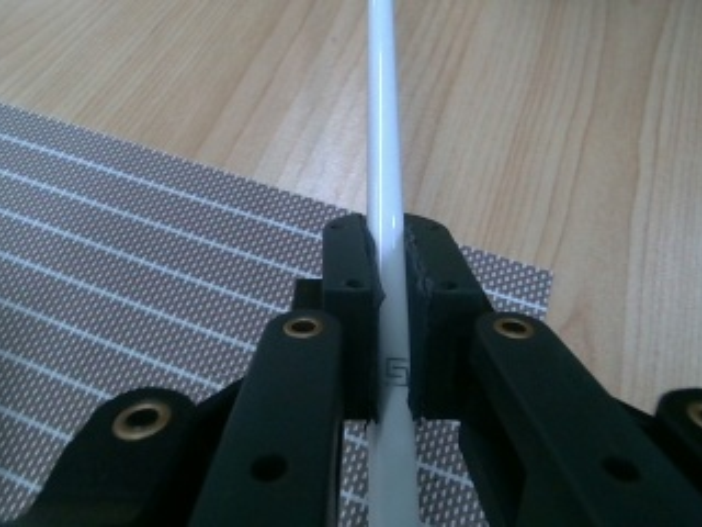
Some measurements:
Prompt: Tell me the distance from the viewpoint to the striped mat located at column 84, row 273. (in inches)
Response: 5.6 inches

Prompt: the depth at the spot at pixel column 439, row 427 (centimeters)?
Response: 11.2 centimeters

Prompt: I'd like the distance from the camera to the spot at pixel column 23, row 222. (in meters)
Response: 0.150 meters

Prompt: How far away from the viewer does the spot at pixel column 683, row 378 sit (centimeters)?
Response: 12.6 centimeters

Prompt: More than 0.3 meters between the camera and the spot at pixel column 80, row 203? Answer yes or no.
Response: No

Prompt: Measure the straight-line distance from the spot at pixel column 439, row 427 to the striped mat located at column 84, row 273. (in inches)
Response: 4.4 inches

